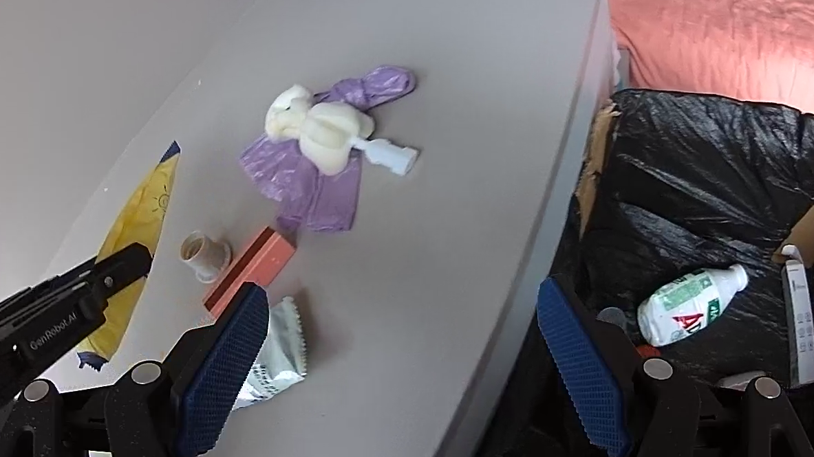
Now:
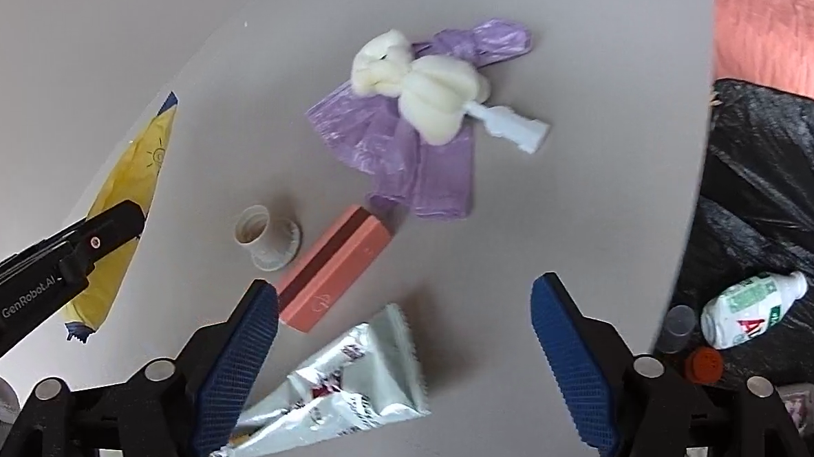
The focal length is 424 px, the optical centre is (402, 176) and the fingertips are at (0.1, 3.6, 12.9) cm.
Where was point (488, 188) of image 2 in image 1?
[368, 206]
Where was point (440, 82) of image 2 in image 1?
[326, 125]
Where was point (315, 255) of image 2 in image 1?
[234, 266]
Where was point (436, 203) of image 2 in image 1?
[325, 220]
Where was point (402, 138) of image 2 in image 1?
[303, 171]
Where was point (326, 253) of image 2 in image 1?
[242, 264]
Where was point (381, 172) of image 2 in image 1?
[286, 199]
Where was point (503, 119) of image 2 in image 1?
[380, 150]
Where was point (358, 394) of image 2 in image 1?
[259, 364]
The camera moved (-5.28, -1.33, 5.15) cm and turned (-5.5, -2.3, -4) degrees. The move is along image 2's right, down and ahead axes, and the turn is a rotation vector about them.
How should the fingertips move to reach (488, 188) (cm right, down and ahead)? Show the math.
In image 1: (368, 206)
Lens distortion: small
Without the rotation = (368, 206) rotated by (5.5, 2.3, 4) degrees = (385, 163)
Parallax in x = 385 - 488 = -103 px
Pixels from centre = 385 - 402 = -17 px
Depth = (focal length · move right - pixels from centre · move ahead) / parallax = (424 · (-5.28) - (-17) · 5.15) / (-103) = (-2238.72 - (-87.55)) / (-103) = -2151.17 / (-103) = 20.9 cm
Right of the camera = (x - centre x) · depth / focal length = (488 - 402) · 20.9 / 424 = 4.2 cm
Down from the camera = (y - centre y) · depth / focal length = (188 - 176) · 20.9 / 424 = 0.6 cm
Offset = (right, down, depth) - fingertips = (4.2, 0.6, 20.9) - (0.1, 3.6, 12.9) = (4.1, -3.0, 8.0) cm
Between the fingers? no
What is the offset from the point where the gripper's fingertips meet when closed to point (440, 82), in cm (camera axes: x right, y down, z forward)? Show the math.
In image 1: (326, 125)
Lens distortion: small
Without the rotation = (326, 125) rotated by (5.5, 2.3, 4) degrees = (348, 79)
Parallax in x = 348 - 440 = -92 px
Pixels from centre = 348 - 402 = -54 px
Depth = (focal length · move right - pixels from centre · move ahead) / parallax = (424 · (-5.28) - (-54) · 5.15) / (-92) = (-2238.72 - (-278.1)) / (-92) = -1960.62 / (-92) = 21.3 cm
Right of the camera = (x - centre x) · depth / focal length = (440 - 402) · 21.3 / 424 = 1.9 cm
Down from the camera = (y - centre y) · depth / focal length = (82 - 176) · 21.3 / 424 = -4.7 cm
Offset = (right, down, depth) - fingertips = (1.9, -4.7, 21.3) - (0.1, 3.6, 12.9) = (1.8, -8.3, 8.4) cm
Between the fingers? no
